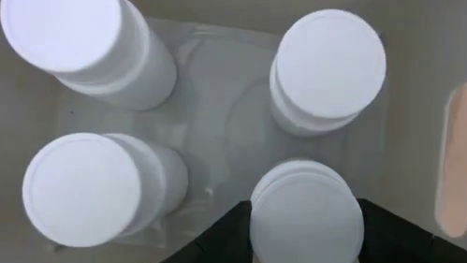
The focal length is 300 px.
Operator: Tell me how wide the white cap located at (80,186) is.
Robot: 0.035 meters
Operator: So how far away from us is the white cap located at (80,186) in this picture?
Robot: 0.092 meters
